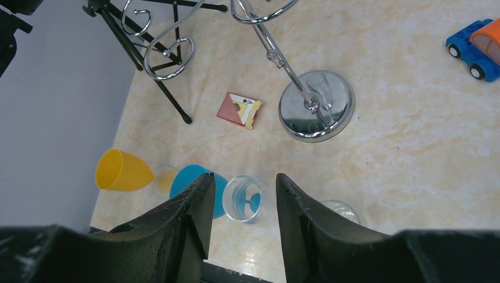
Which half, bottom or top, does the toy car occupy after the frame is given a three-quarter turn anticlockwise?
Bottom.
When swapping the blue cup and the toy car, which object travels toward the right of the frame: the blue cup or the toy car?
The blue cup.
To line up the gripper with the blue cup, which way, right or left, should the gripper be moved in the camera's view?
Left.
